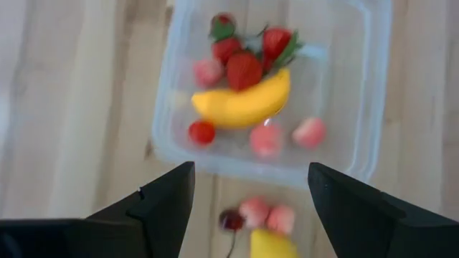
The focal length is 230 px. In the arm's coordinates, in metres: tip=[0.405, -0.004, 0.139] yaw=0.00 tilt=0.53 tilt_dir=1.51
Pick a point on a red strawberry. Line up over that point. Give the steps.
Red strawberry: at (244, 69)
Going straight down, the gripper lands at: (239, 173)
Error right in the image: about 0.005 m
Error up in the image: about 0.092 m
Image right, in the arm's axes = (cos(yaw), sin(yaw)) = (cos(0.00), sin(0.00)) = (1.000, 0.000)
Image up, in the arm's axes = (-sin(yaw), cos(yaw)) = (0.000, 1.000)
Move = error right * image right + error up * image up = 0.005 * (1.000, 0.000) + 0.092 * (0.000, 1.000) = (0.005, 0.092) m
Goal = tip + move = (0.405, -0.004) + (0.005, 0.092) = (0.410, 0.088) m
Length of the move = sqrt(0.005^2 + 0.092^2) = 0.092 m
Lined up before the move (within 0.02 m)? 0.092 >= 0.02, so no
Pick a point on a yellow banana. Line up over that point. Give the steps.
Yellow banana: at (233, 110)
Going straight down, the gripper lands at: (239, 173)
Error right in the image: about -0.006 m
Error up in the image: about 0.054 m
Image right, in the arm's axes = (cos(yaw), sin(yaw)) = (cos(0.00), sin(0.00)) = (1.000, 0.000)
Image up, in the arm's axes = (-sin(yaw), cos(yaw)) = (0.000, 1.000)
Move = error right * image right + error up * image up = -0.006 * (1.000, 0.000) + 0.054 * (0.000, 1.000) = (-0.006, 0.054) m
Goal = tip + move = (0.405, -0.004) + (-0.006, 0.054) = (0.399, 0.050) m
Length of the move = sqrt((-0.006)^2 + 0.054^2) = 0.054 m
Lined up before the move (within 0.02 m)? 0.054 >= 0.02, so no
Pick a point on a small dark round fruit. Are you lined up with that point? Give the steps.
Small dark round fruit: at (232, 219)
Going straight down, the gripper lands at: (239, 173)
Error right in the image: about -0.007 m
Error up in the image: about -0.041 m
Image right, in the arm's axes = (cos(yaw), sin(yaw)) = (cos(0.00), sin(0.00)) = (1.000, 0.000)
Image up, in the arm's axes = (-sin(yaw), cos(yaw)) = (0.000, 1.000)
Move = error right * image right + error up * image up = -0.007 * (1.000, 0.000) + (-0.041) * (0.000, 1.000) = (-0.007, -0.041) m
Goal = tip + move = (0.405, -0.004) + (-0.007, -0.041) = (0.398, -0.045) m
Length of the move = sqrt((-0.007)^2 + (-0.041)^2) = 0.042 m
Lined up (within 0.02 m)? 0.042 >= 0.02, so no
